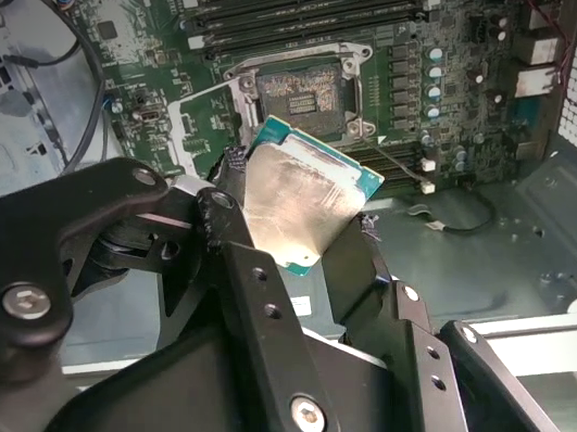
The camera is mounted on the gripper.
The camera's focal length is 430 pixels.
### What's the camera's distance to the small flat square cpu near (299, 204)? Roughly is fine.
Around 15 cm

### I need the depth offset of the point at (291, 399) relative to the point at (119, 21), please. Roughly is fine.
Around -22 cm

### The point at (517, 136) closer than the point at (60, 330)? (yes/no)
No

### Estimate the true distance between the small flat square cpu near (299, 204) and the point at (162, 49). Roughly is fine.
Around 20 cm

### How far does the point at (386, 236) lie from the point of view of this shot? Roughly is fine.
Around 33 cm

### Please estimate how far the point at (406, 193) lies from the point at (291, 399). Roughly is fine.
Around 31 cm

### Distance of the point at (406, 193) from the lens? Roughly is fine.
Around 36 cm

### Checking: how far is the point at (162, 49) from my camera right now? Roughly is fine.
Around 29 cm

